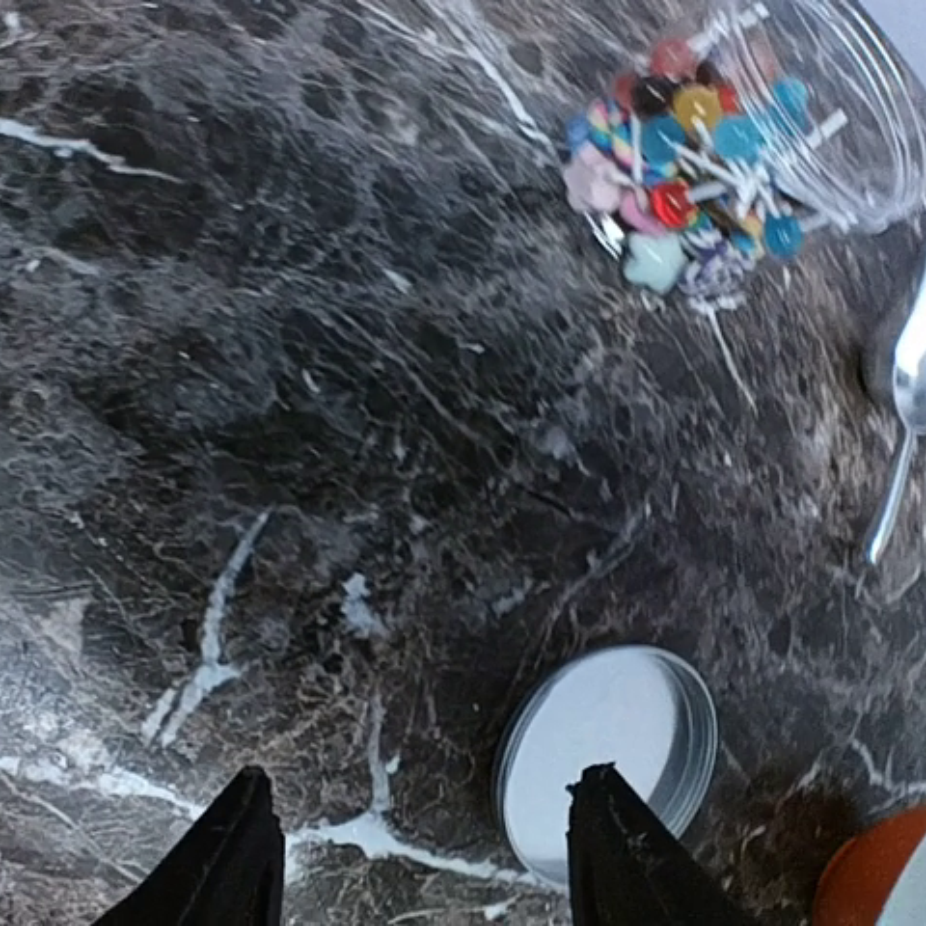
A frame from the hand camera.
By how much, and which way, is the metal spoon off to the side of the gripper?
right by 22.8 centimeters
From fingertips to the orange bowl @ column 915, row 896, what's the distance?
33.4 centimeters
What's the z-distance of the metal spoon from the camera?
24.3 centimeters
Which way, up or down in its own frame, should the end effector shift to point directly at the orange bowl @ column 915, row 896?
down
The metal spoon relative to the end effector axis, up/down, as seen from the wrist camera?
up by 2.6 centimeters
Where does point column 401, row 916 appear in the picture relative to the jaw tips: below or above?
below
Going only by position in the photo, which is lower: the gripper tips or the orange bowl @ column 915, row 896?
the orange bowl @ column 915, row 896
